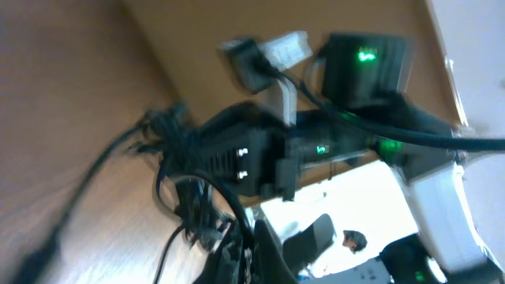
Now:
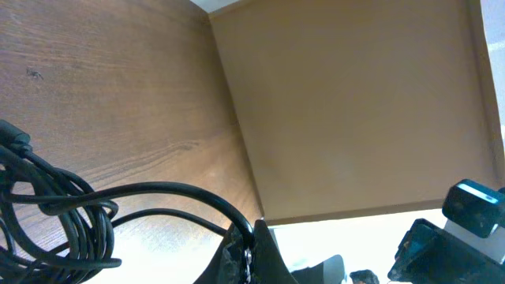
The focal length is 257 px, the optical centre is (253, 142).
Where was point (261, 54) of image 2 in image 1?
[199, 28]
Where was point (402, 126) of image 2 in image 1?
hidden
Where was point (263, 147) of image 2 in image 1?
hidden
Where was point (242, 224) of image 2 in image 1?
on the gripper
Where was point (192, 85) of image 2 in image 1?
[120, 77]
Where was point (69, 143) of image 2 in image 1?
out of view
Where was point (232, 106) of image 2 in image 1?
[180, 92]
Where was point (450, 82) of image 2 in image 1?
[399, 24]
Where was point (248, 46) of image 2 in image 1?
[183, 21]
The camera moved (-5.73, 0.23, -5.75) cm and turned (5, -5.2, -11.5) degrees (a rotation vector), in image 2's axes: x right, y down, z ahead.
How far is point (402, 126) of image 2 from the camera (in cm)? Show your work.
In image 1: hidden, so can't triangulate
Estimated depth ≈ 84.1 cm
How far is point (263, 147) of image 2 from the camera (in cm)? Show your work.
In image 1: hidden, so can't triangulate
Estimated depth ≈ 98.1 cm
